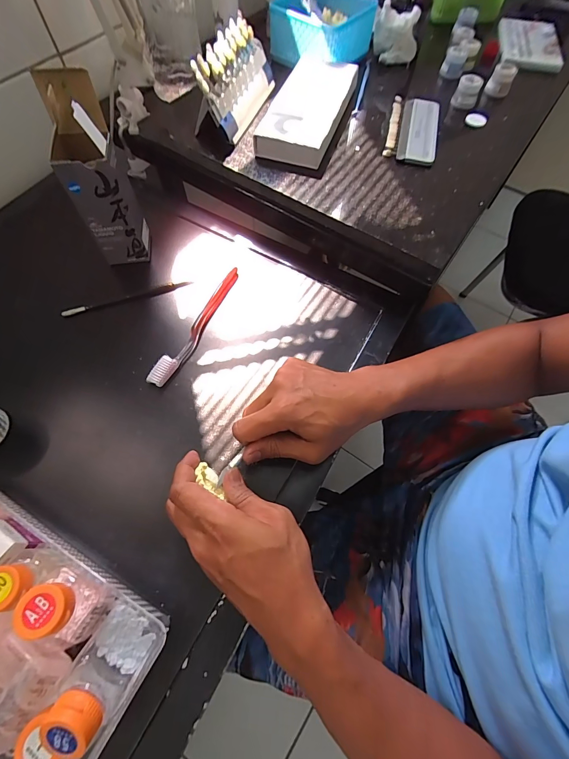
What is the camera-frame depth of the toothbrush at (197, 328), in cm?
42.2
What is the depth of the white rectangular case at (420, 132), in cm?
48.5
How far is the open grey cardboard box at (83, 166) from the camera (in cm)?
39.2
